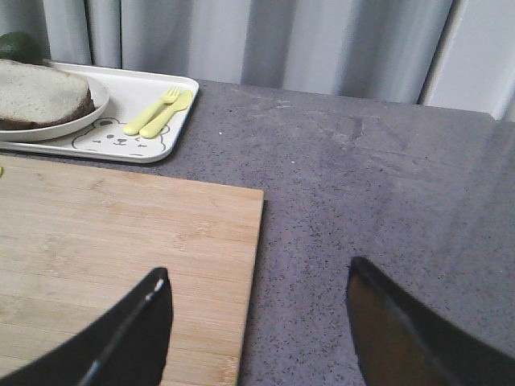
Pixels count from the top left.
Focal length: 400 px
fingertips to the wooden cutting board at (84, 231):
291 mm
